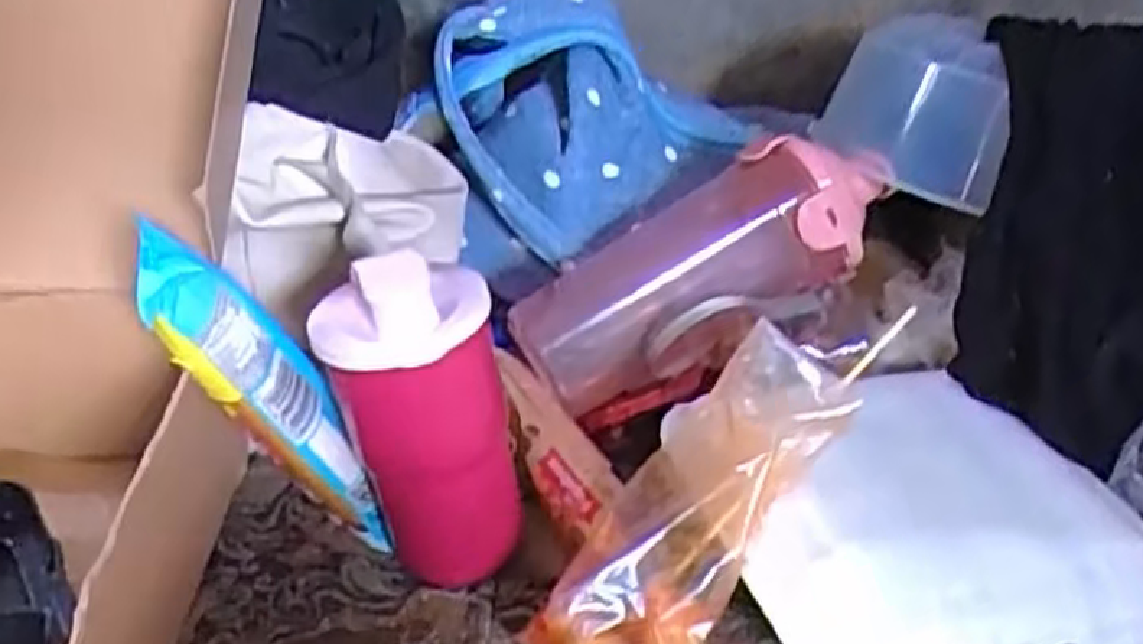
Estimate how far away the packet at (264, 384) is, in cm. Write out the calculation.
Endpoints: (135, 274), (385, 526)
True size: about 15.5 cm
Size in the image = sqrt((385 - 135)^2 + (526 - 274)^2) = 355 px
Focal length: about 1110 px
Distance from the camera = focal length * true size / size in the image = 1110 * 15.5 / 355 = 48.5 cm
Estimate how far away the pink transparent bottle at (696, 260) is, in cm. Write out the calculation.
Endpoints: (546, 383), (863, 167)
True size: about 20.9 cm
Size in the image = sqrt((863 - 546)^2 + (383 - 167)^2) = 384 px
Distance from the camera = focal length * true size / size in the image = 1110 * 20.9 / 384 = 60.4 cm
